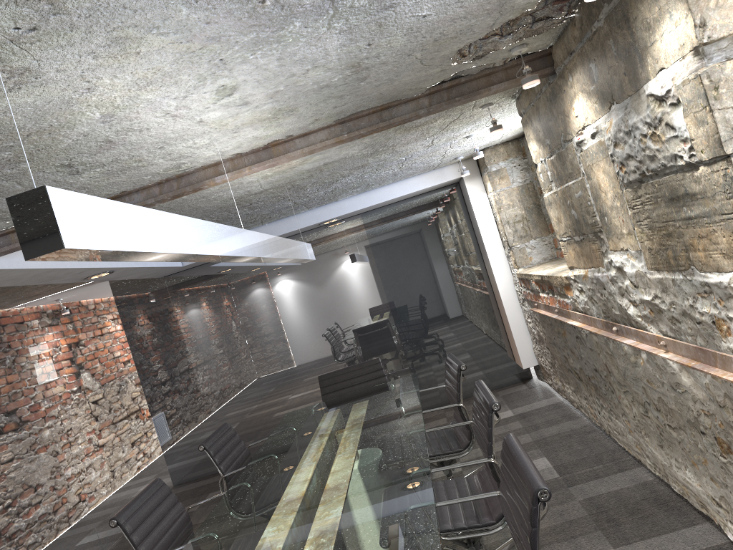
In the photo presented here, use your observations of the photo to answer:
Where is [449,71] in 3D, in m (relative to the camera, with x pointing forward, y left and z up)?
(2.72, -0.36, 0.87)

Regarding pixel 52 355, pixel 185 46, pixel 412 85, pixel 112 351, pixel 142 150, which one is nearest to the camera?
pixel 185 46

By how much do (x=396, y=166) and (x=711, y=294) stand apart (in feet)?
10.1

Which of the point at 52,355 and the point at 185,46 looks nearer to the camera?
the point at 185,46

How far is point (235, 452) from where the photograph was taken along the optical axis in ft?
11.9

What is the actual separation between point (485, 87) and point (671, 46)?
1194 millimetres

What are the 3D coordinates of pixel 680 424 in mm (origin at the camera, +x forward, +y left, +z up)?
(2686, -1328, -631)

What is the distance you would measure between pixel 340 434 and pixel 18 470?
2.46 metres

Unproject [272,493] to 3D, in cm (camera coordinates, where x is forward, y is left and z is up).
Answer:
(255, 38, -88)

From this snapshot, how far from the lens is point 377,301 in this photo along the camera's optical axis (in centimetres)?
618

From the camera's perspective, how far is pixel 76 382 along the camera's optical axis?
521 cm

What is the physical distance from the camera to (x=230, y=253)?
6.99ft

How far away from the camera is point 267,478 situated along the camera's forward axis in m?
2.79

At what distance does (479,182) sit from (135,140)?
12.7ft

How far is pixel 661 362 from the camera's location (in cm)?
267

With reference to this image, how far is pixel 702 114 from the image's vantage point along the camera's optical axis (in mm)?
1735

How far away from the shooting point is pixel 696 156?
1.85m

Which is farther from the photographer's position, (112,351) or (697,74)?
(112,351)

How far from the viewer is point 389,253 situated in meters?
6.14

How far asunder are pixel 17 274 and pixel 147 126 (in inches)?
72.4

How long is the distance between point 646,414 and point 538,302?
5.61 feet

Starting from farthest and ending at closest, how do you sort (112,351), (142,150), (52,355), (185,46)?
(112,351) → (52,355) → (142,150) → (185,46)

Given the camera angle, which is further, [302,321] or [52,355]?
[302,321]
